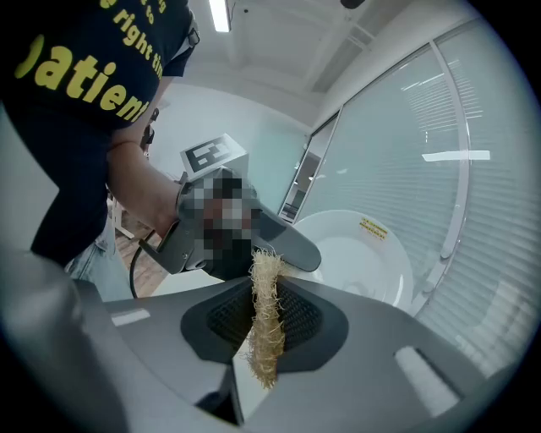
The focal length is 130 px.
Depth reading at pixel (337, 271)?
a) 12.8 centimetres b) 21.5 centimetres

a) 12.8 centimetres

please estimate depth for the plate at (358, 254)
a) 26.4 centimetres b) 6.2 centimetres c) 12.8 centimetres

c) 12.8 centimetres

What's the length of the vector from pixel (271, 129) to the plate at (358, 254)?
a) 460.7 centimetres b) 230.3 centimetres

b) 230.3 centimetres

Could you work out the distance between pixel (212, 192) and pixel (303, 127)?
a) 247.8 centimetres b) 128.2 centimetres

a) 247.8 centimetres

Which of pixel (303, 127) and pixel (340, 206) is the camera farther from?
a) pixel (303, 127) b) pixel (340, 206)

a) pixel (303, 127)

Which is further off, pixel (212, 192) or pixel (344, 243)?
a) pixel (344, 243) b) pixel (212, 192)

a) pixel (344, 243)

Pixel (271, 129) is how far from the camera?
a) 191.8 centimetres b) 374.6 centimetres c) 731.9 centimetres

a) 191.8 centimetres

